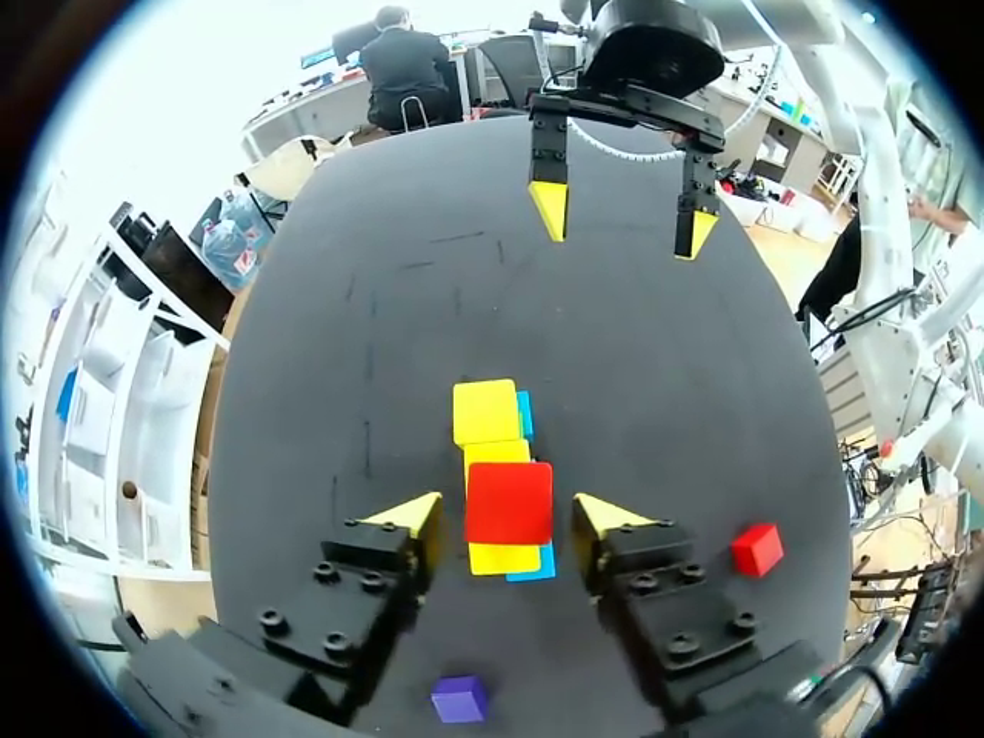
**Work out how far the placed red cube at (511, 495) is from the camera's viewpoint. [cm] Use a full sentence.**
Measured from the camera, the placed red cube at (511, 495) is 10.8 centimetres away.

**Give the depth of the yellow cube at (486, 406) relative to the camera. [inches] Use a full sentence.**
The yellow cube at (486, 406) has a depth from the camera of 6.0 inches.

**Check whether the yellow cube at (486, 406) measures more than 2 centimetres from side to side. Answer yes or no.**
yes

